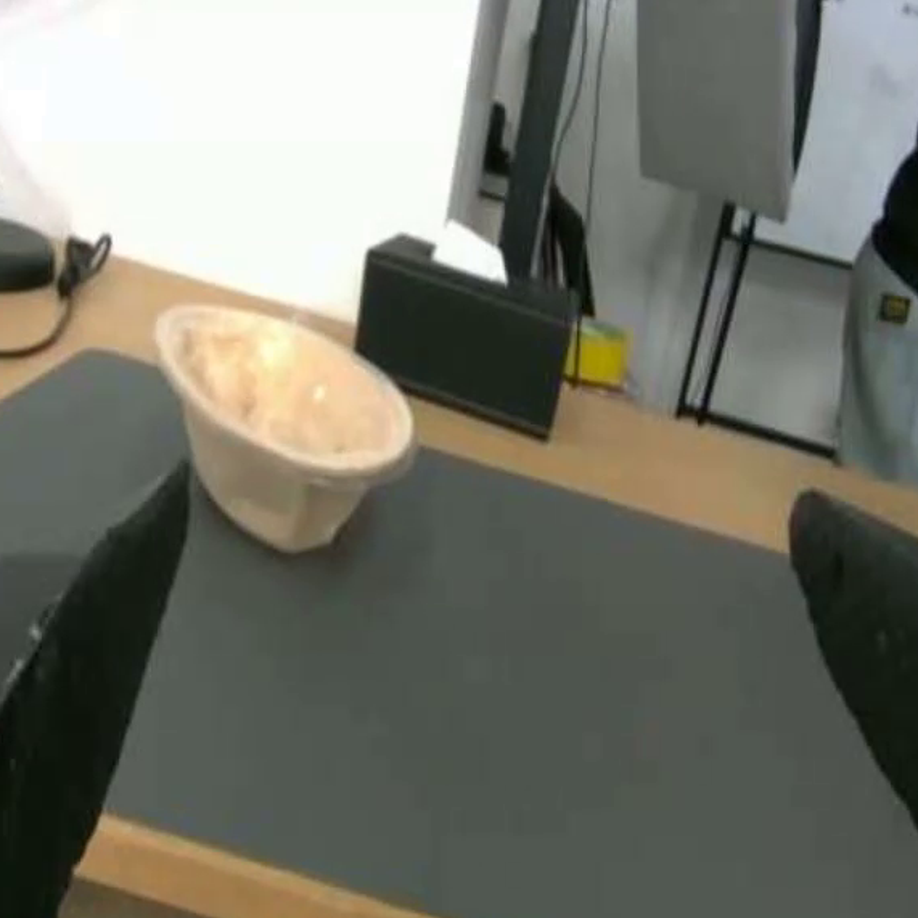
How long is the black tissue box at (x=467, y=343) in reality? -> Probably 193 mm.
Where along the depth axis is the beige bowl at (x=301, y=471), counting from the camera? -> Maybe 412 mm.
